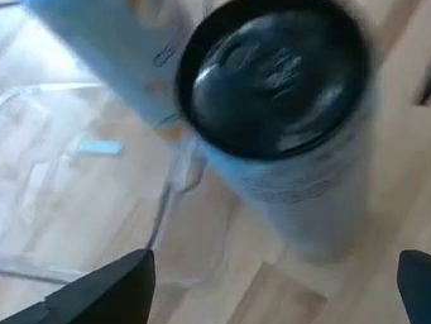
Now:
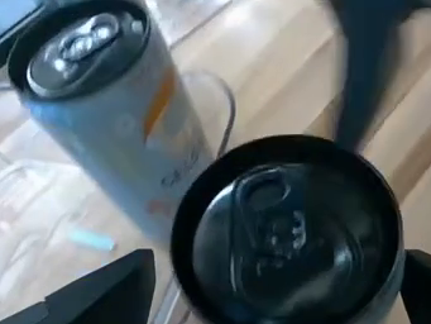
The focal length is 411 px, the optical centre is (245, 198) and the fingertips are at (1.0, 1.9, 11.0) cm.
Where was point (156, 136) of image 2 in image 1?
[142, 8]
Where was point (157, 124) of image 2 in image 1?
out of view
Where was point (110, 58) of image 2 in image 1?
out of view
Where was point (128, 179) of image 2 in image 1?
[124, 59]
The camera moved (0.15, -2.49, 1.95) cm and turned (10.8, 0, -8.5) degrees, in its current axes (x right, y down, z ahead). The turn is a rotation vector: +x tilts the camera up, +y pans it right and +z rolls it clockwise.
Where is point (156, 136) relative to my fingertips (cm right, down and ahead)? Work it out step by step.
In image 1: (142, 8)
Lens distortion: small
With the camera's turn undone = (142, 8) rotated by (-10.8, 0, 8.5) degrees = (171, 83)
Shift in y = 83 - 136 = -53 px
Pixels from centre = 83 - 198 = -115 px
Depth = (focal length · move down - pixels from centre · move ahead) / shift = (411 · (-2.49) - (-115) · 1.95) / (-53) = (-1023.39 - (-224.25)) / (-53) = -799.14 / (-53) = 15.1 cm
Right of the camera = (x - centre x) · depth / focal length = (156 - 245) · 15.1 / 411 = -3.3 cm
Down from the camera = (y - centre y) · depth / focal length = (136 - 198) · 15.1 / 411 = -2.3 cm
From the fingertips = (right, down, depth) - fingertips = (-3.3, -2.3, 15.1) - (1.0, 1.9, 11.0) = (-4.3, -4.2, 4.1) cm
Between the fingers? no
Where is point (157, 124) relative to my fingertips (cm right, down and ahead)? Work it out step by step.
In image 1: out of view, so can't triangulate
Depth ≈ 14.9 cm
Right of the camera = (x - centre x) · depth / focal length = (157 - 245) · 14.9 / 411 = -3.2 cm
Down from the camera = (y - centre y) · depth / focal length = (124 - 198) · 14.9 / 411 = -2.7 cm
From the fingertips = (right, down, depth) - fingertips = (-3.2, -2.7, 14.9) - (1.0, 1.9, 11.0) = (-4.2, -4.6, 3.9) cm
Between the fingers? no
